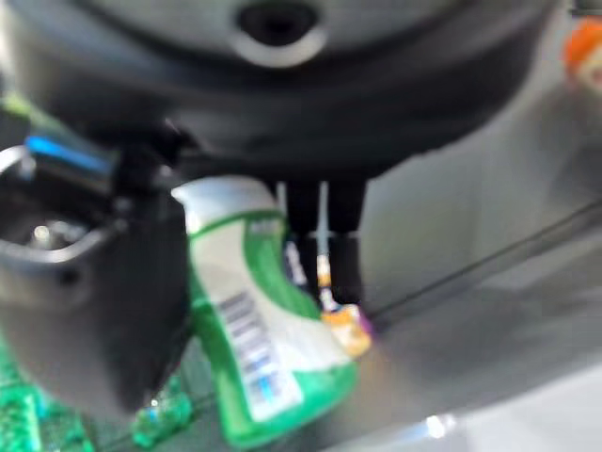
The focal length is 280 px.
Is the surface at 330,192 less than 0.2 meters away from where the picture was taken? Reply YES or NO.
YES
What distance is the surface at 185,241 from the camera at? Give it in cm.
I'd estimate 7.4 centimeters.
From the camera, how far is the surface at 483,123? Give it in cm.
It's 6.6 centimeters away.
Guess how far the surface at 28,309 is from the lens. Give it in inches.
Its depth is about 2.1 inches.
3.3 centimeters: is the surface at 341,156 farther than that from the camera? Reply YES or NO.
YES
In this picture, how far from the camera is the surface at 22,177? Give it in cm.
Roughly 5.5 centimeters from the viewpoint.
